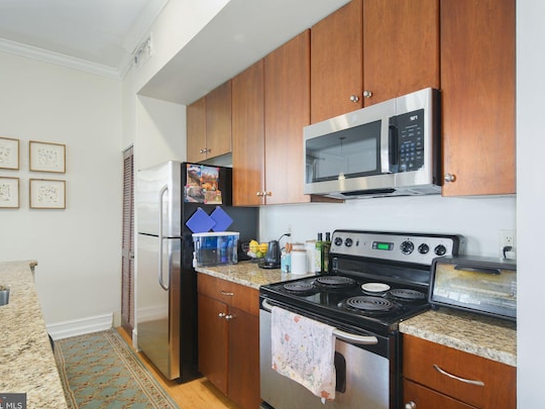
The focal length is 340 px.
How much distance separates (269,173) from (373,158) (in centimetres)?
87

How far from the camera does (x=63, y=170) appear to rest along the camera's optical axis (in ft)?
11.2

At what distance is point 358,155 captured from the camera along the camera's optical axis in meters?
1.69

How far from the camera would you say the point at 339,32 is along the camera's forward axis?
182cm

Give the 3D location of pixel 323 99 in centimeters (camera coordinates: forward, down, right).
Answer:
(191, -60, 29)

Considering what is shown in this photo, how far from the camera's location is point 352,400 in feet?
4.32

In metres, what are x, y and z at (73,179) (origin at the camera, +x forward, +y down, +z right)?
(3.48, -0.26, -2.02)

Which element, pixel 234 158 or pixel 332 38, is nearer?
pixel 332 38

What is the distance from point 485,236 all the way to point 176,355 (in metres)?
2.14

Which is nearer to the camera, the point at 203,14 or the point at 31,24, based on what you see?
the point at 203,14

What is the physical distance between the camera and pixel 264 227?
2913mm

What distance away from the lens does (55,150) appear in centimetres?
336

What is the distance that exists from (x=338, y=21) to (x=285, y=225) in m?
1.48

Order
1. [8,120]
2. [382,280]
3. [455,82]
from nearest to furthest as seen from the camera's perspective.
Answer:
1. [455,82]
2. [382,280]
3. [8,120]

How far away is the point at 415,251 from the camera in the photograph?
1.72m

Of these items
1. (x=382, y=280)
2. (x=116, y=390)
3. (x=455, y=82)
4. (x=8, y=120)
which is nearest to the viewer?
(x=455, y=82)

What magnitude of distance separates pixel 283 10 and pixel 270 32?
0.24 m

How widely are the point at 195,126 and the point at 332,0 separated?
73.7 inches

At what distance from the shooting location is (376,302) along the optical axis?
1.43 m

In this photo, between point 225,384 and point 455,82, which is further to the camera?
point 225,384

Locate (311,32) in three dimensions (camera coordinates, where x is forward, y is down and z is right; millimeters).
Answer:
(2010, -1031, 235)

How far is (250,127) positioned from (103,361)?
7.57ft

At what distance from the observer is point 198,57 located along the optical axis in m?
2.38
